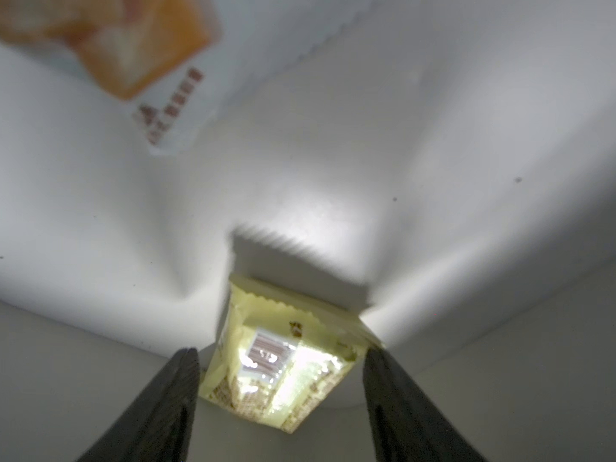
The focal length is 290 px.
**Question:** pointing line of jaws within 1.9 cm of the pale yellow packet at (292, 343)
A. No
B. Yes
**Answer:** B

